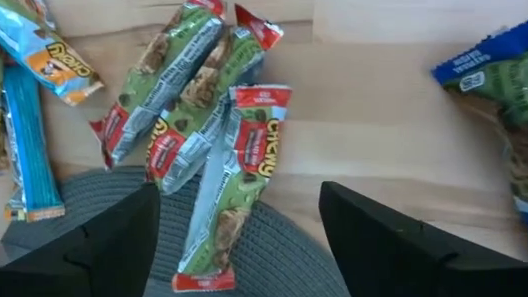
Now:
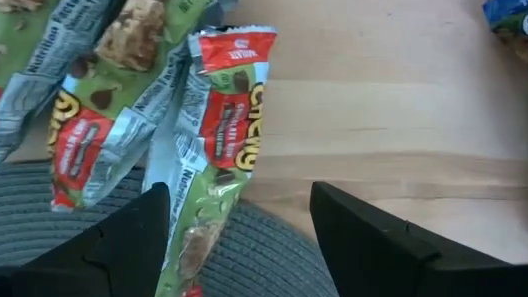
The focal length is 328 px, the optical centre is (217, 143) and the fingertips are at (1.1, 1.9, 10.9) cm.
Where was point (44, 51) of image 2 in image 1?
[153, 95]
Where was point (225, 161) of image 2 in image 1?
[250, 167]
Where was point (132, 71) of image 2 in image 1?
[199, 108]
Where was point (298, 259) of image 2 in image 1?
[311, 261]
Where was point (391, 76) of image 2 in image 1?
[374, 120]
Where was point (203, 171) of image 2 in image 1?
[237, 174]
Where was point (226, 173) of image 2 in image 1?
[251, 176]
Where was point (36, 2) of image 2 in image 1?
[153, 69]
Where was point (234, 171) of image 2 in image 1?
[256, 175]
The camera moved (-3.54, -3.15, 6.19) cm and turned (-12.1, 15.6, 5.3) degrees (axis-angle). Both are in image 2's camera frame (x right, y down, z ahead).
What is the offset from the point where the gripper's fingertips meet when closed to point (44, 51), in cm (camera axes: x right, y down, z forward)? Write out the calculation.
Same point in image 1: (153, 95)
Lens distortion: small
With the camera's turn undone = (153, 95) rotated by (12.1, -15.6, -5.3) degrees = (37, 23)
Shift in y = 23 - 51 = -28 px
Pixels from centre = 23 - 143 = -120 px
Depth = (focal length × move down - pixels from centre × move ahead) / shift = (328 × (-3.15) - (-120) × 6.19) / (-28) = (-1033.2 - (-742.8)) / (-28) = -290.4 / (-28) = 10.4 cm
Right of the camera = (x - centre x) × depth / focal length = (44 - 217) × 10.4 / 328 = -5.5 cm
Down from the camera = (y - centre y) × depth / focal length = (51 - 143) × 10.4 / 328 = -2.9 cm
From the fingertips = (right, down, depth) - fingertips = (-5.5, -2.9, 10.4) - (1.1, 1.9, 10.9) = (-6.6, -4.8, -0.5) cm
Would the fingertips close on that exact spot? no
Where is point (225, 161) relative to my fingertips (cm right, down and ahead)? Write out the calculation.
Same point in image 1: (250, 167)
Lens distortion: small
With the camera's turn undone = (250, 167) rotated by (12.1, -15.6, -5.3) degrees = (159, 98)
Shift in x = 159 - 225 = -66 px
Pixels from centre = 159 - 217 = -58 px
Depth = (focal length × move right - pixels from centre × move ahead) / shift = (328 × (-3.54) - (-58) × 6.19) / (-66) = (-1161.12 - (-359.02)) / (-66) = -802.1 / (-66) = 12.2 cm
Right of the camera = (x - centre x) × depth / focal length = (225 - 217) × 12.2 / 328 = 0.3 cm
Down from the camera = (y - centre y) × depth / focal length = (161 - 143) × 12.2 / 328 = 0.7 cm
From the fingertips = (right, down, depth) - fingertips = (0.3, 0.7, 12.2) - (1.1, 1.9, 10.9) = (-0.8, -1.2, 1.3) cm
Would the fingertips close on that exact spot? no
